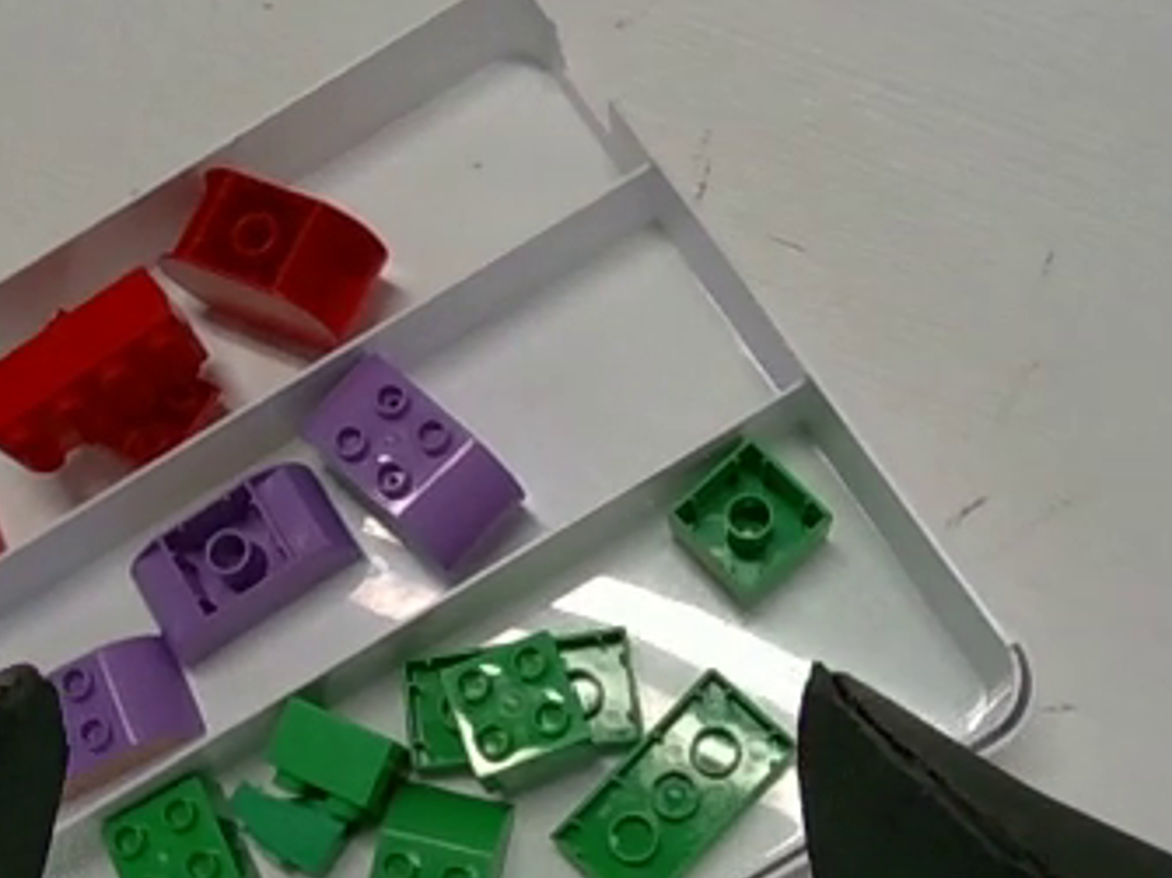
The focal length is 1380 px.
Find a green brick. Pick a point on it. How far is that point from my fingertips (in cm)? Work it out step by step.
Where the fingertips would meet: at (429, 701), depth ≈ 14.9 cm
Green brick: at (715, 753), depth ≈ 37.5 cm
Ahead = object depth - fingertip depth = 37.5 - 14.9 = 22.6 cm
Right of the fingertips ≈ 6.9 cm
Down from the fingertips ≈ 3.9 cm
Total distance = sqrt(ahead^2 + right^2 + down^2) = sqrt(22.6^2 + 6.9^2 + 3.9^2) = 23.9 cm
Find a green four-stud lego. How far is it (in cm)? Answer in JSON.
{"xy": [180, 862], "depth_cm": 37.7}
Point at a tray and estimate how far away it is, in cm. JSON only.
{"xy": [575, 316], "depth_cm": 41.9}
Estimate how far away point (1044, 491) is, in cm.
38.6
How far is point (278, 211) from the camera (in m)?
0.408
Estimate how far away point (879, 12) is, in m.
0.434
